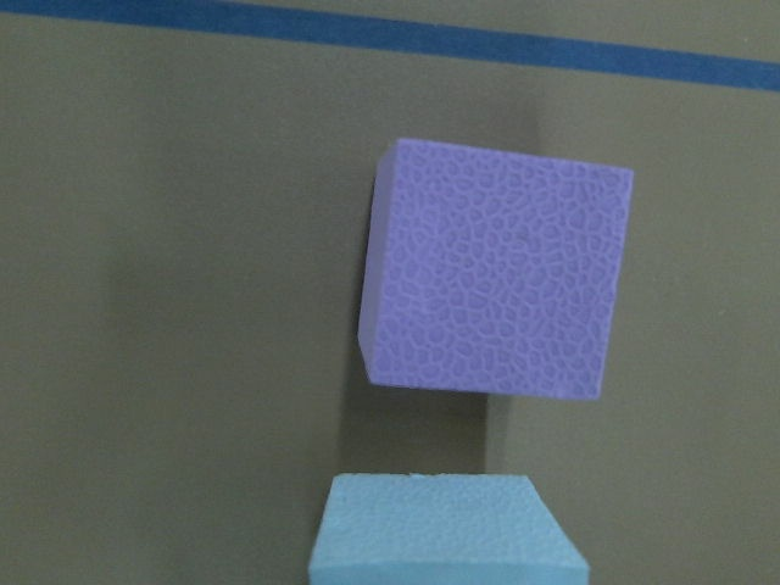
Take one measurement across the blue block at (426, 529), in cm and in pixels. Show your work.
Actual size ≈ 5.7 cm
Edges: (318, 529), (562, 529)
Size in pixels = 562 - 318 = 244 px
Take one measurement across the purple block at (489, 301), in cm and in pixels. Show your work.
Actual size ≈ 5.9 cm
Edges: (479, 391), (507, 152)
Size in pixels = √((507 - 479)² + (391 - 152)²) = 241 px
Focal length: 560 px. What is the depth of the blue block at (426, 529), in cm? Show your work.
Distance from the camera = focal length · actual size / size in pixels = 560 · 5.7 / 244 = 13.1 cm
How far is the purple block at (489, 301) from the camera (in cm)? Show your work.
Distance from the camera = focal length · actual size / size in pixels = 560 · 5.9 / 241 = 13.7 cm
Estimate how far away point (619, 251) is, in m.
0.143
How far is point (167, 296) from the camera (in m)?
0.189
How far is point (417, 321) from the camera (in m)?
0.138
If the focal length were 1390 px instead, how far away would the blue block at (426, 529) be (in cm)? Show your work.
Distance from the camera = focal length · actual size / size in pixels = 1390 · 5.7 / 244 = 32.5 cm
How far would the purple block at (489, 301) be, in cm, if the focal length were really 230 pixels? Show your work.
Distance from the camera = focal length · actual size / size in pixels = 230 · 5.9 / 241 = 5.6 cm
